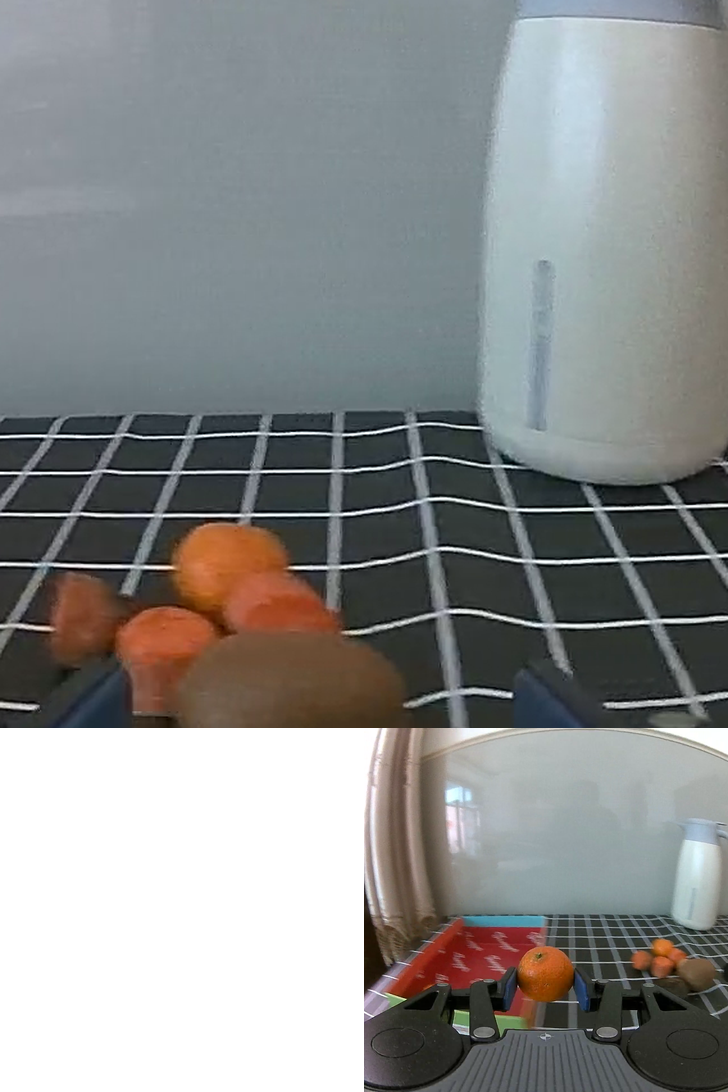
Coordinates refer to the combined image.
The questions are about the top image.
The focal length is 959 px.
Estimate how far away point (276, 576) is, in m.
0.299
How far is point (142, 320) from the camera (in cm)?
52.5
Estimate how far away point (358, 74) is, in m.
0.474
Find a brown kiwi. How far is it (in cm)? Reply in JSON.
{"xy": [294, 715], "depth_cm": 21.9}
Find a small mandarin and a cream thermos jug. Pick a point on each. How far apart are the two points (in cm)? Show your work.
Small mandarin: pixel (229, 561), depth: about 30.4 cm
Cream thermos jug: pixel (618, 200), depth: about 37.3 cm
Difference across the image: about 20.6 cm
Depth difference = 37.3 - 30.4 = 6.9 cm
Distance = sqrt(difference across the image^2 + depth difference^2) = sqrt(20.6^2 + 6.9^2) = 21.7 cm
